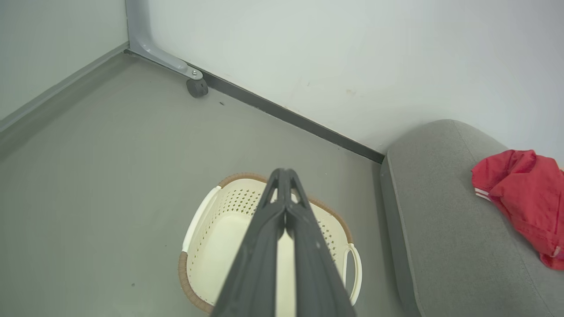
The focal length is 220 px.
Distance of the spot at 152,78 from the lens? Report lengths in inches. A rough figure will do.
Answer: About 25 inches.
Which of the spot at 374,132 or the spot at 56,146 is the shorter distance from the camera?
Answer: The spot at 56,146.
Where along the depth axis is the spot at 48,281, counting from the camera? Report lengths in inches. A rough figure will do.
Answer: About 13 inches.
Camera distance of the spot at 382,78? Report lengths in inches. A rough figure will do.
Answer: About 24 inches.
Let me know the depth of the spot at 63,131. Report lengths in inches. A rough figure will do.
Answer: About 18 inches.
